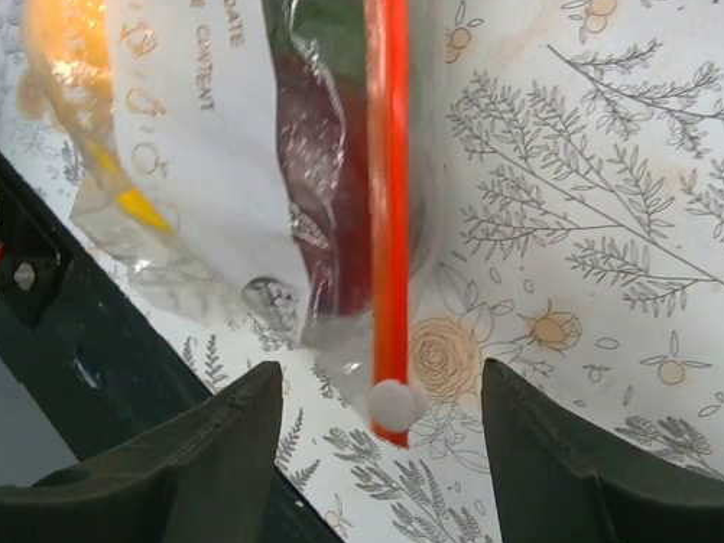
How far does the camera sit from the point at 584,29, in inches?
9.2 in
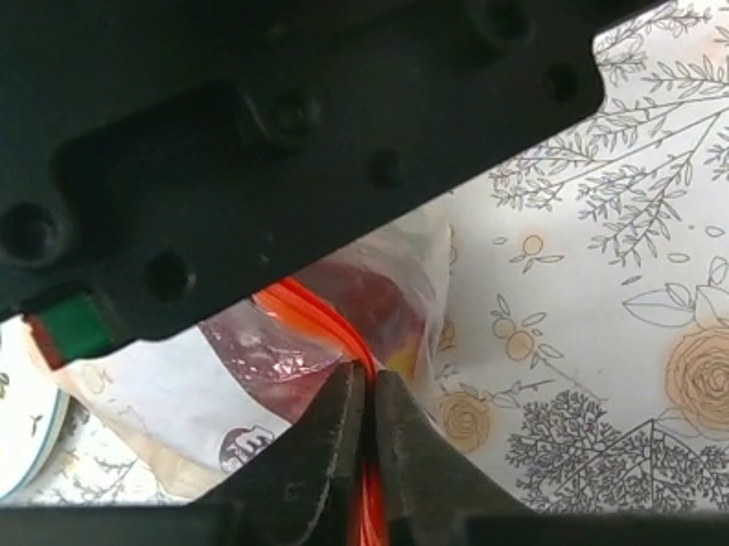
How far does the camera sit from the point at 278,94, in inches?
2.1 in
